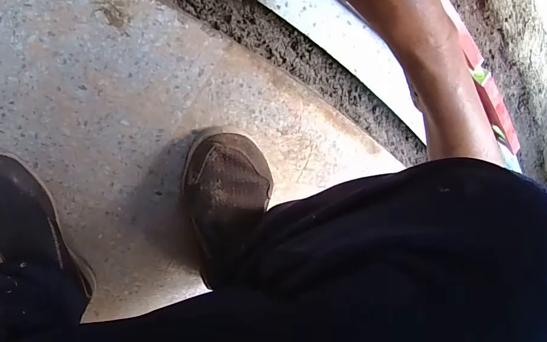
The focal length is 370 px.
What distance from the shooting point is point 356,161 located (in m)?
0.547

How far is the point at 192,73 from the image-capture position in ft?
1.229

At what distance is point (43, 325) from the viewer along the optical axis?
0.291 meters

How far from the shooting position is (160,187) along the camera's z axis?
441 mm

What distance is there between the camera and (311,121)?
47.6 cm

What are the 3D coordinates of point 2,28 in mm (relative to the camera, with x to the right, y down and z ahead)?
(-236, -145, 256)

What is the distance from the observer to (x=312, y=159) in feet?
1.688

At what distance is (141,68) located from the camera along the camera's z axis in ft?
1.140

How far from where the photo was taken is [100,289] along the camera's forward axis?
49.6cm

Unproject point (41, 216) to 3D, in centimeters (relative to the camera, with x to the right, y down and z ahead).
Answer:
(-24.3, 4.5, 33.3)

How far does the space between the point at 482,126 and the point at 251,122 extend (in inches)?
10.57

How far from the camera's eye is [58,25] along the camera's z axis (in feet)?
0.930

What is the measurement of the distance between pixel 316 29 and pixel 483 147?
0.798 ft

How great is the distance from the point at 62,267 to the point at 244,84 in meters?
0.295

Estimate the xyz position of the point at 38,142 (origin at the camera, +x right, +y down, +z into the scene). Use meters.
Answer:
(-0.246, -0.037, 0.336)
